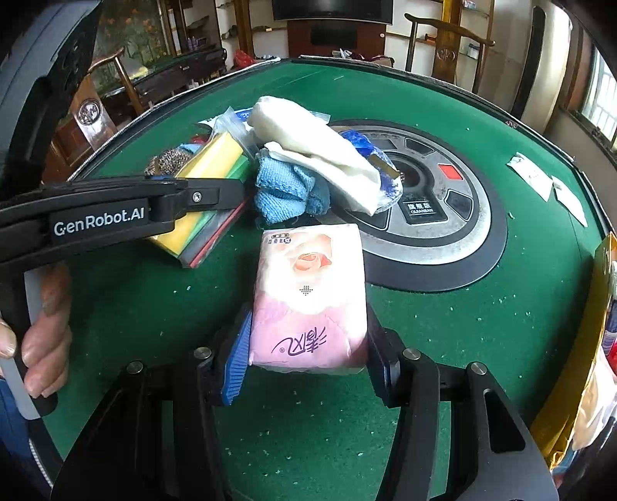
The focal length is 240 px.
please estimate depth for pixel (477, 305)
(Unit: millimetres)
It's roughly 126 mm from the lens.
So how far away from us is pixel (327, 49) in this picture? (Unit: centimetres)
Maybe 181.0 cm.
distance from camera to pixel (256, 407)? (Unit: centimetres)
Its depth is about 10.2 cm.
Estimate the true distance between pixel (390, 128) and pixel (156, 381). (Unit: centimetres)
They're about 31.5 cm apart.
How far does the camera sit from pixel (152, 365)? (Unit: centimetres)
Roughly 11.3 cm from the viewpoint.
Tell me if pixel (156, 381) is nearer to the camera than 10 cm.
yes
